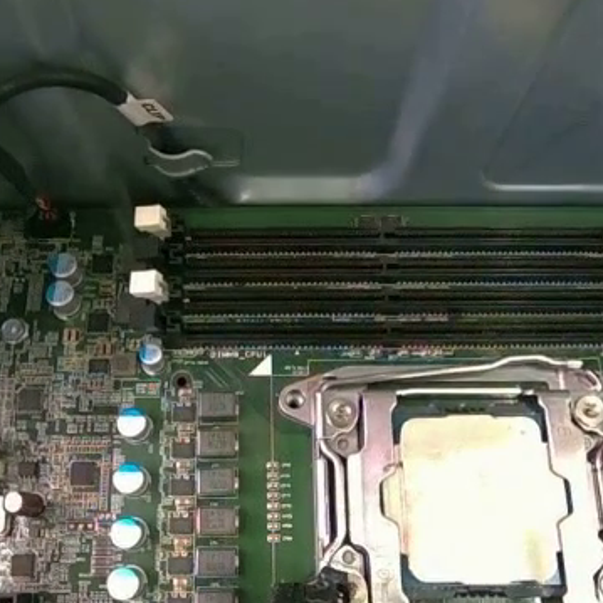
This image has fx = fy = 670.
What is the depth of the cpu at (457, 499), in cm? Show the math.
True size ≈ 5.0 cm
Opposite edges: (382, 499), (568, 499)
Size in pixels = 568 - 382 = 186 px
Distance = focal length * true size / size in pixels = 670 * 5.0 / 186 = 18.0 cm
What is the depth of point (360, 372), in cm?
19.2
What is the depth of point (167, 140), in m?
0.184
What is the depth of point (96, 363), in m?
0.193
